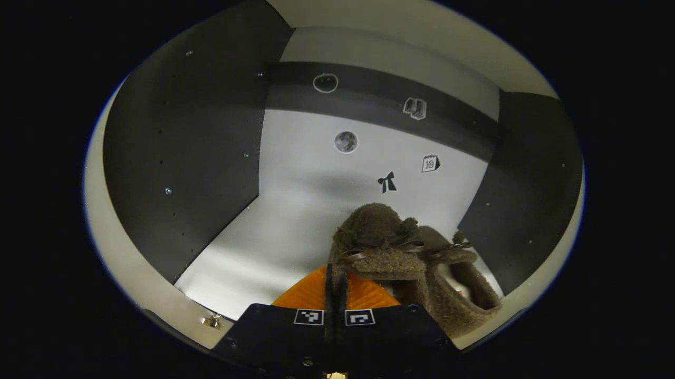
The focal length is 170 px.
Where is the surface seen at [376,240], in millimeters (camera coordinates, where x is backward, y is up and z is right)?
(-144, -51, 37)

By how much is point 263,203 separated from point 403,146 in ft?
0.995

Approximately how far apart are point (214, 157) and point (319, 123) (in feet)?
0.586

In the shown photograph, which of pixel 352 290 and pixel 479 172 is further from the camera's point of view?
pixel 479 172

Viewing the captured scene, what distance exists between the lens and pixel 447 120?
246mm

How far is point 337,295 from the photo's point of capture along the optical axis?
9.1 cm

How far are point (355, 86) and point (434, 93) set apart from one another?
0.149 m

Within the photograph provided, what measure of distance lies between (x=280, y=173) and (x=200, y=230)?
19.7 centimetres

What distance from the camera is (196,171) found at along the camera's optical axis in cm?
14.4

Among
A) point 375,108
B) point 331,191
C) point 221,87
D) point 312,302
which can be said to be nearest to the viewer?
point 312,302

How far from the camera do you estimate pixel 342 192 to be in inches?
13.27

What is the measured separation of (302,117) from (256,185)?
17.8 centimetres

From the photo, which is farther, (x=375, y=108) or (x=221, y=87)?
(x=375, y=108)

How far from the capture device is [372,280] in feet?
0.369

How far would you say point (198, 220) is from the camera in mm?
160

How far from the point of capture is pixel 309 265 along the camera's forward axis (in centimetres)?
20.7

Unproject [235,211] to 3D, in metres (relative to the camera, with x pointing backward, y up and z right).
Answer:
(-0.258, -0.039, -0.176)

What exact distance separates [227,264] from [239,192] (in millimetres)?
144

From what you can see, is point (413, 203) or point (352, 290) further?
point (413, 203)

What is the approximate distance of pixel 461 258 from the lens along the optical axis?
134 millimetres

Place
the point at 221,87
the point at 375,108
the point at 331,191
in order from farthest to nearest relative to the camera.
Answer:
the point at 331,191 → the point at 375,108 → the point at 221,87

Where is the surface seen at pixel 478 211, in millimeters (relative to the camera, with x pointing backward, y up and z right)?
(-288, -53, 333)

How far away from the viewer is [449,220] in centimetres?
36.7
